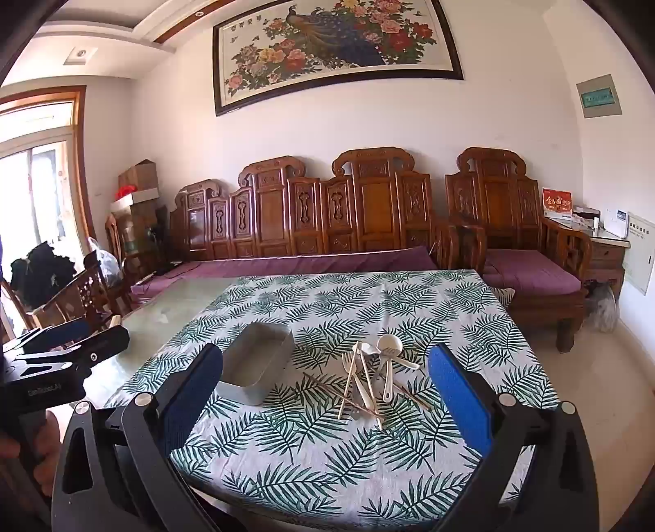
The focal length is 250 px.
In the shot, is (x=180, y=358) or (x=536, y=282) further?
(x=536, y=282)

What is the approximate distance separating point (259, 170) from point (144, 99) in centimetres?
175.5

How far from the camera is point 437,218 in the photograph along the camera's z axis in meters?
1.337

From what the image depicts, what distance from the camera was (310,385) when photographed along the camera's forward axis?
1.488ft

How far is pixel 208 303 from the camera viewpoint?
85.0cm

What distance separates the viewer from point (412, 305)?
67.9 cm

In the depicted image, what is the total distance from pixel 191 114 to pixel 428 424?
7.879 feet

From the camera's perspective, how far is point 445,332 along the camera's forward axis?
0.543 m

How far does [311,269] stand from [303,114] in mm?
1053

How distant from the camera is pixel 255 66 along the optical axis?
132.4 cm

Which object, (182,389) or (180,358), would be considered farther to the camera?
(180,358)

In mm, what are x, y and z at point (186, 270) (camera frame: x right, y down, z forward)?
(-1036, -44, 1669)

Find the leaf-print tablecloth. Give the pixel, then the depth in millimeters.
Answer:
(311, 446), 324 millimeters

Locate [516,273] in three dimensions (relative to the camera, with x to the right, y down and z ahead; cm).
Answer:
(87.9, -1.2, 92.3)

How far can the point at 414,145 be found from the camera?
1.361m

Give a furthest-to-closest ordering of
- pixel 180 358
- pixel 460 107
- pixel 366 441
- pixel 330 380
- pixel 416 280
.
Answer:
pixel 460 107, pixel 416 280, pixel 180 358, pixel 330 380, pixel 366 441

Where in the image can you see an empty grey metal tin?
[256, 370]

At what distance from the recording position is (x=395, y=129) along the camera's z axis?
1.353m

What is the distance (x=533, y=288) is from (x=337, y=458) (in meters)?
1.041
